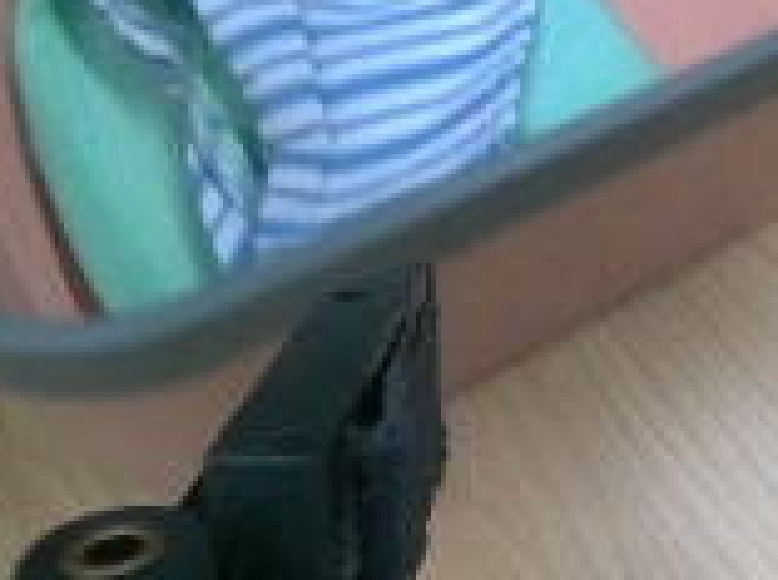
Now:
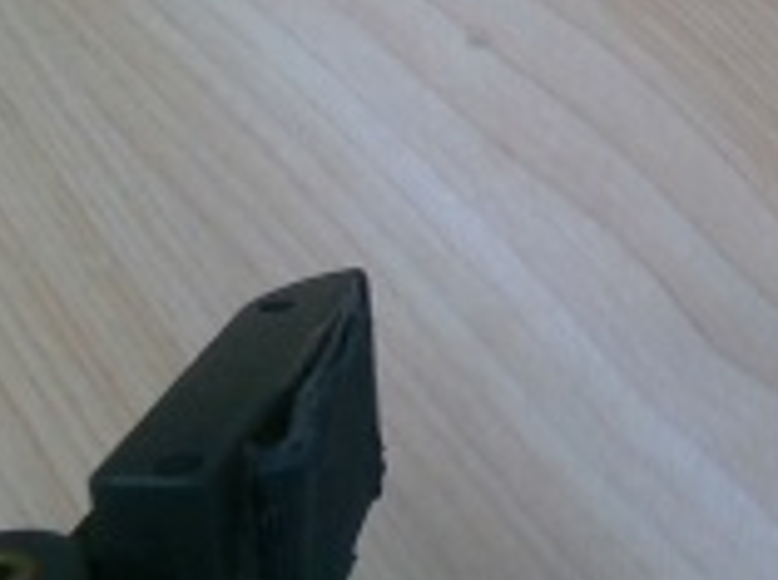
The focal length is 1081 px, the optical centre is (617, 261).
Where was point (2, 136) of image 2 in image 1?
out of view
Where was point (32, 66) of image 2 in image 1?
out of view
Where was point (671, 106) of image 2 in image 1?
out of view
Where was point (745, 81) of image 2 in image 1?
out of view
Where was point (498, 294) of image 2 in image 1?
out of view
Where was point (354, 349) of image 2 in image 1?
on the gripper
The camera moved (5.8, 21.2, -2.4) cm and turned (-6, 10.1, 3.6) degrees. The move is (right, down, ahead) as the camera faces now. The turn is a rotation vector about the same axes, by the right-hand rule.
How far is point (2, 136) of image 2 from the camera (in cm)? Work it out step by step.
Same point in image 1: out of view, so can't triangulate
Depth by eye ≈ 16.9 cm
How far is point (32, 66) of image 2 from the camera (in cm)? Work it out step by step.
Same point in image 1: out of view, so can't triangulate
Depth by eye ≈ 17.5 cm
